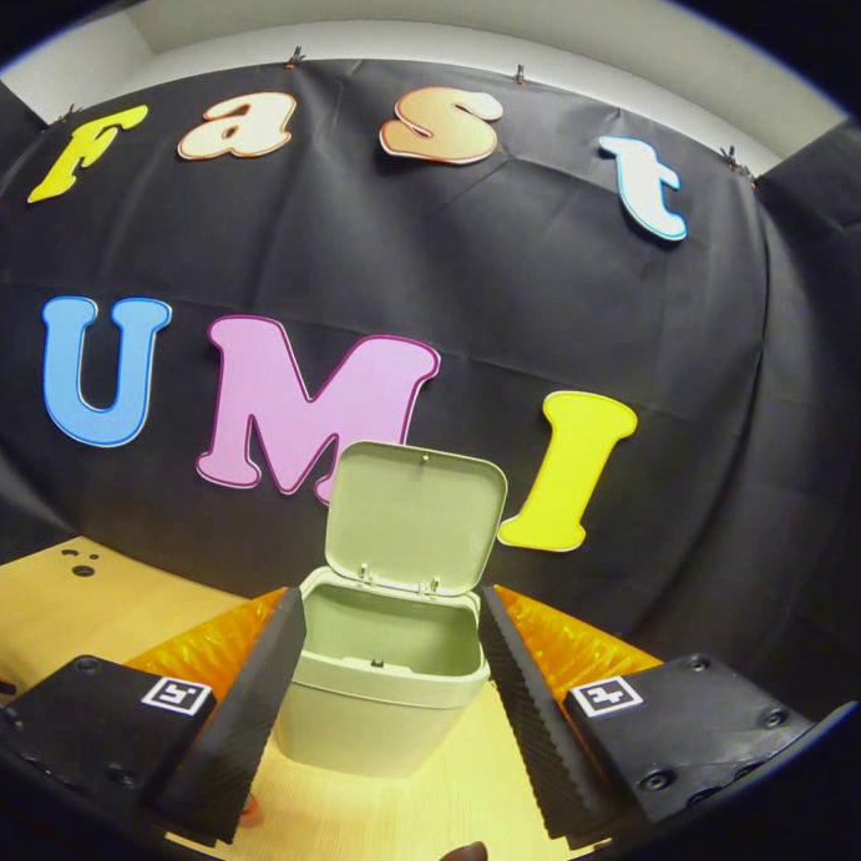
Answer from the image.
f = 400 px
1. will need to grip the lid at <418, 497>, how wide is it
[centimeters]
19.4 cm
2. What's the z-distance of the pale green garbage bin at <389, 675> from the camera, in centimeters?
25.5 cm
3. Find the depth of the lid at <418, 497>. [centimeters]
43.6 cm
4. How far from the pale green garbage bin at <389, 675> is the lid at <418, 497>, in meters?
0.226 m
